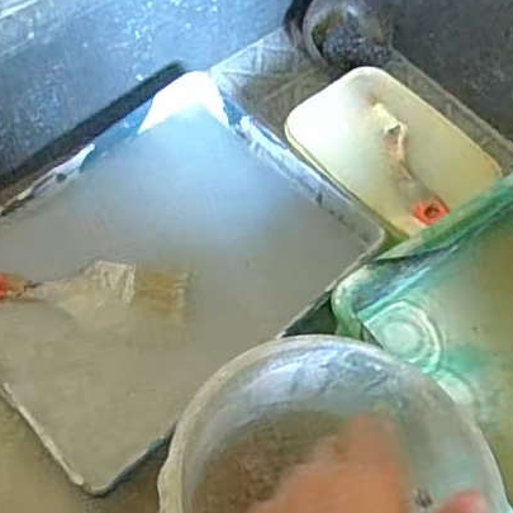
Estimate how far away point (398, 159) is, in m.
0.700
